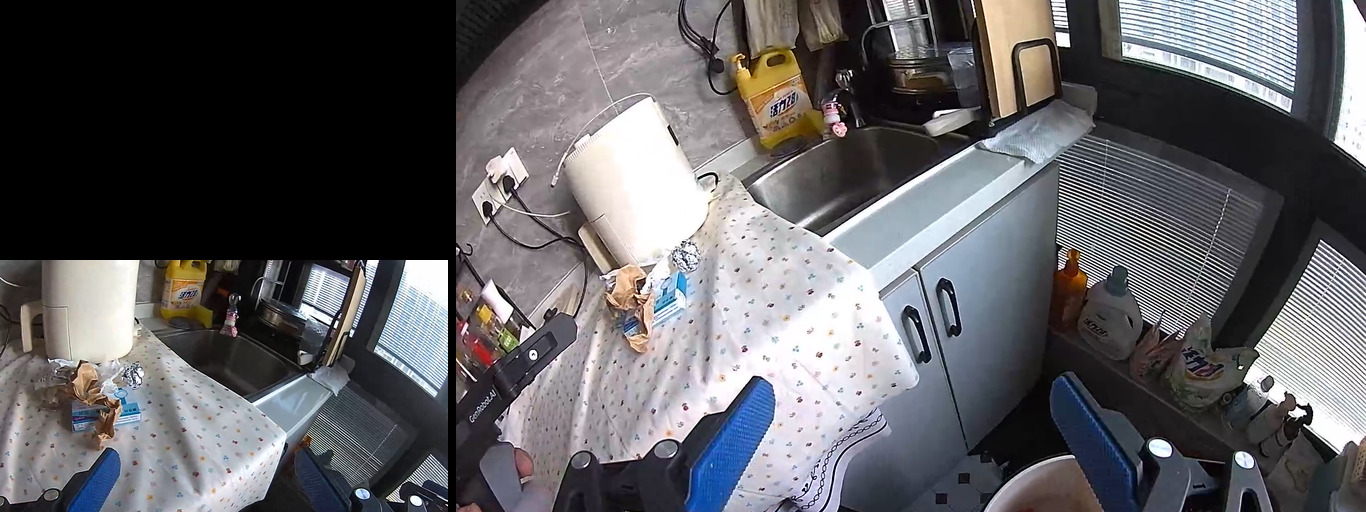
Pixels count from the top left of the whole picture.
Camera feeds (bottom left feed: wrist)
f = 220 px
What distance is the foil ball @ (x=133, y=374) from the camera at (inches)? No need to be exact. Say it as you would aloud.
fifteen inches
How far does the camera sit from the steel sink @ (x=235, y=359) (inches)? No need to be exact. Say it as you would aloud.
twenty-nine inches
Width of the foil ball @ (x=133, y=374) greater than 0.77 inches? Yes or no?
yes
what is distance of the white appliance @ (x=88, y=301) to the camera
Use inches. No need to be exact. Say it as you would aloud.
thirteen inches
